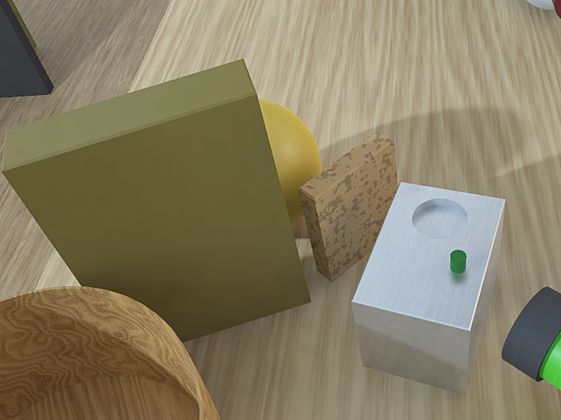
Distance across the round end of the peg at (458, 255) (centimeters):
0.5
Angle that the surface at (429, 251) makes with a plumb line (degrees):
90
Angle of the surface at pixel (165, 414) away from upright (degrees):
90
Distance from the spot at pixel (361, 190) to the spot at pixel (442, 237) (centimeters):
4.2
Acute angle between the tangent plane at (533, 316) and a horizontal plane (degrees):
19
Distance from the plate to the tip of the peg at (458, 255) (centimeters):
0.7
